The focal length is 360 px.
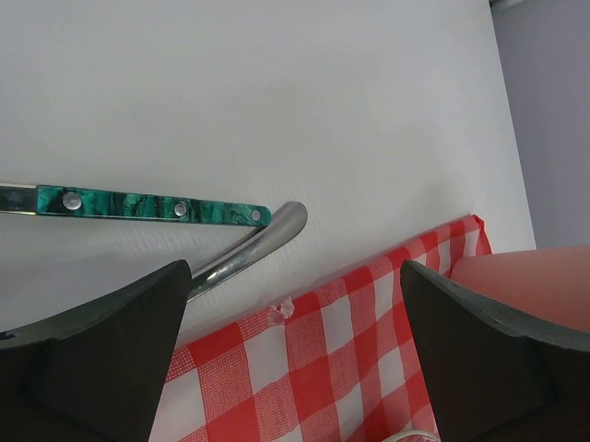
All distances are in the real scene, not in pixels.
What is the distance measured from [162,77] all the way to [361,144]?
0.161m

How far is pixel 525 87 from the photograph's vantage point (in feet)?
1.724

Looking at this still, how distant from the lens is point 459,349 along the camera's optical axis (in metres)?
0.095

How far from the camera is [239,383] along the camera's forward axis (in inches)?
7.62

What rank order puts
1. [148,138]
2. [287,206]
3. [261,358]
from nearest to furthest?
1. [148,138]
2. [261,358]
3. [287,206]

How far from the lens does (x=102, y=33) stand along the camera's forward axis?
17.0 cm

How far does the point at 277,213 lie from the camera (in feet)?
0.749

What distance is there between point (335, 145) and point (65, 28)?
0.173m

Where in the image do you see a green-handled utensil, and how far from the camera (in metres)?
[148, 203], 0.170 metres

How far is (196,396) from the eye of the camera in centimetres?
17.7

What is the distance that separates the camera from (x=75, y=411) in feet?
0.252

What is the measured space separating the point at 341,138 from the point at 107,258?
0.601 ft

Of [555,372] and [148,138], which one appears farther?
[148,138]

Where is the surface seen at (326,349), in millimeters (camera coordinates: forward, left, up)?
(233, -26, -77)

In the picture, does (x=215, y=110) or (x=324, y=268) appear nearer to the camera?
(x=215, y=110)

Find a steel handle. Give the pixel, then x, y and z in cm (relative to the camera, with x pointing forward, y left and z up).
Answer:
(249, 245), at (21.3, 2.2, -0.9)

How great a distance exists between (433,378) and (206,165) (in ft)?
0.490

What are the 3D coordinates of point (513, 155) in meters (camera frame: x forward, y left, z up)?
(0.523, -0.336, 0.111)

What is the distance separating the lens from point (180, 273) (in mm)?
142
